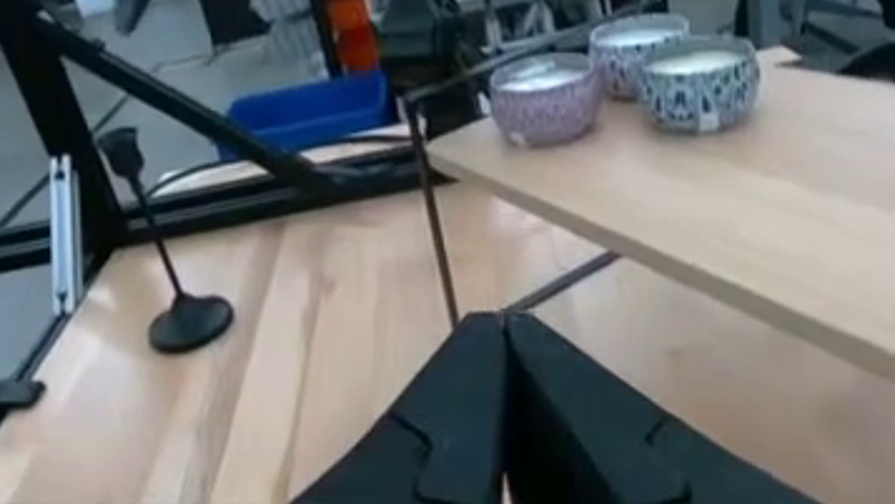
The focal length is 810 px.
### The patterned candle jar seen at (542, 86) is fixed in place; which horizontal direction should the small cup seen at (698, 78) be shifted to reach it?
left

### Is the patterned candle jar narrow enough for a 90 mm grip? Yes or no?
yes

